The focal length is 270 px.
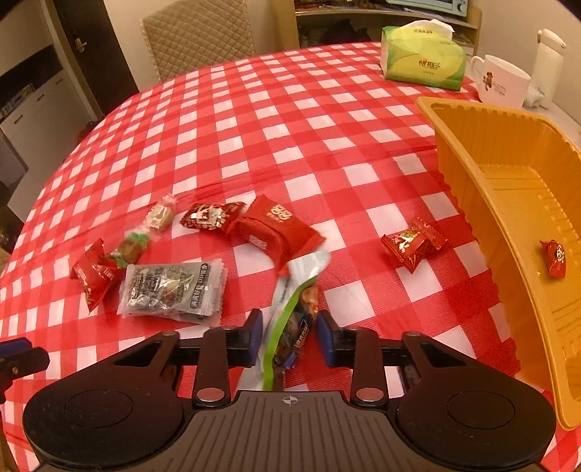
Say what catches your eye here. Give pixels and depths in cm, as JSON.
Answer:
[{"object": "silver snack pouch", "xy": [290, 320], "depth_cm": 12.9}, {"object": "orange tray", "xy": [508, 203], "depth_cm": 20.2}, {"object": "quilted chair", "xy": [198, 35], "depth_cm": 78.4}]

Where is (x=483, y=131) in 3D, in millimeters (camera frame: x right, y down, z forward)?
(198, -122, 206)

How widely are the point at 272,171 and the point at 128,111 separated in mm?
428

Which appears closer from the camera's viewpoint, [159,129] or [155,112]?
[159,129]

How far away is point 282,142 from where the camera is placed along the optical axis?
10.96 inches

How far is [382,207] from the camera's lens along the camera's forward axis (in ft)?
0.704

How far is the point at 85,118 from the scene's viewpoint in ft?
6.816

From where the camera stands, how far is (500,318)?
0.489 feet

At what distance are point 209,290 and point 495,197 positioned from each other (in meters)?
0.195

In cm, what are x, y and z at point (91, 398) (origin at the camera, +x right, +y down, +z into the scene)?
(-4.7, 3.5, 4.5)

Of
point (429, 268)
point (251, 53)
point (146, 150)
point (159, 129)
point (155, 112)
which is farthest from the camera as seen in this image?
point (251, 53)

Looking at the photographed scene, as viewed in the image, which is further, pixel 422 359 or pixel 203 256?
pixel 203 256

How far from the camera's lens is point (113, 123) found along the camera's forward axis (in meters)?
0.415

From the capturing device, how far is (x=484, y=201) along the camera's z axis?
0.146 m

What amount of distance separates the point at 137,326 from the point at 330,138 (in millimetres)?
259

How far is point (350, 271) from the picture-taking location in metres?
0.189

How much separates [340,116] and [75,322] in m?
0.369

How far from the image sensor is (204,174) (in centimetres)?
26.5
